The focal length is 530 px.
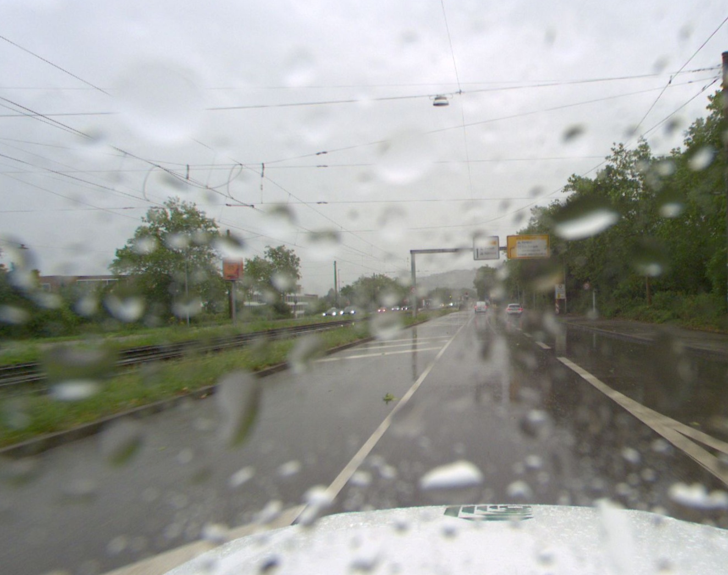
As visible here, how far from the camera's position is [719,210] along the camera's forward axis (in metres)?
29.1

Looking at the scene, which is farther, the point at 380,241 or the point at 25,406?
the point at 380,241

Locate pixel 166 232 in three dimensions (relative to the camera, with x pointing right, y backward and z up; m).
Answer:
(-20.25, -64.07, 5.83)

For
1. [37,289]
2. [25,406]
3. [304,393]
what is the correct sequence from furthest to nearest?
[37,289] > [304,393] > [25,406]

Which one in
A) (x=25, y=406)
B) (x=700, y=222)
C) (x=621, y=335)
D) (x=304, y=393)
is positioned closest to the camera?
(x=25, y=406)

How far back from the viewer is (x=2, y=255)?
47603mm

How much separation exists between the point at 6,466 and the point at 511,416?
137ft

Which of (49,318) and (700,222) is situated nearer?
(700,222)

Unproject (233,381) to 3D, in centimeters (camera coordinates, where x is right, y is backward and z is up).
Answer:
(-234, -1097, -180)

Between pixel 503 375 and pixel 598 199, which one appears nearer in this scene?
pixel 598 199

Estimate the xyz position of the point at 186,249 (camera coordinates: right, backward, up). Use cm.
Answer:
(-1744, -6125, 378)

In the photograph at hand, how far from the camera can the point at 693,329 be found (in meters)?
20.6

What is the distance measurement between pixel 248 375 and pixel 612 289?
117 ft

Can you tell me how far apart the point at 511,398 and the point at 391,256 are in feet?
52.0

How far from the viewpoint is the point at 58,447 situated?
264 inches

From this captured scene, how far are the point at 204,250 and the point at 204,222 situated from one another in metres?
3.03

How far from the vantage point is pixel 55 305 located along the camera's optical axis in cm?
5370

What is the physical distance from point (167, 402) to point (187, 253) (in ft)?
183

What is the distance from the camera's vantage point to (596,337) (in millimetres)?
42586

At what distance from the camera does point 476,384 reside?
4475cm

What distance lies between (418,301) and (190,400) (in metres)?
38.1

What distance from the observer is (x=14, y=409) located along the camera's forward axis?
731 centimetres

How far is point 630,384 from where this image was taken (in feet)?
29.0
